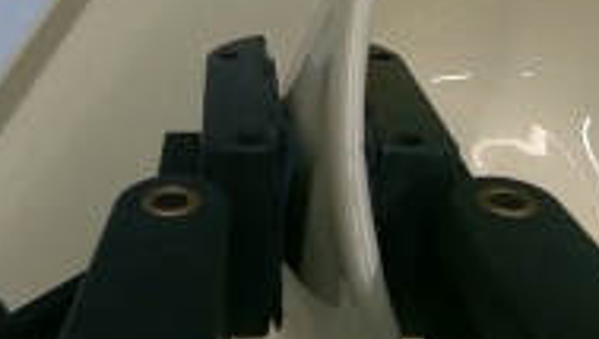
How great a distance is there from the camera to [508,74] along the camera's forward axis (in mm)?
146

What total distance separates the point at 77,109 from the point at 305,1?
9.4cm

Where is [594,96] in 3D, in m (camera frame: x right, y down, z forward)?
(0.060, -0.015, 0.144)

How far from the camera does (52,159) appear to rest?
22.8cm

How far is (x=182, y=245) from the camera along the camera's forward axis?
0.213ft

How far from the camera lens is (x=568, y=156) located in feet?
0.50

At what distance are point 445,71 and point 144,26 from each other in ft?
0.45

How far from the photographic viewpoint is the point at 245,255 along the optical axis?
0.249 ft

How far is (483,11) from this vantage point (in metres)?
0.14

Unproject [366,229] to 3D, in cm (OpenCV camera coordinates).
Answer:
(0.6, 0.6, 6.9)

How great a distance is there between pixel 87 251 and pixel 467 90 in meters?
0.14

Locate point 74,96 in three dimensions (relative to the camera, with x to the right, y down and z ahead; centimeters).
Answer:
(-7.9, -2.6, 23.6)

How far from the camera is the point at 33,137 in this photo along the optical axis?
229 mm

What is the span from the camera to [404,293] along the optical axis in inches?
2.89

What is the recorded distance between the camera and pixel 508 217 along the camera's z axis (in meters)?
0.07

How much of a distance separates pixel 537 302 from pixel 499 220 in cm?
1.0
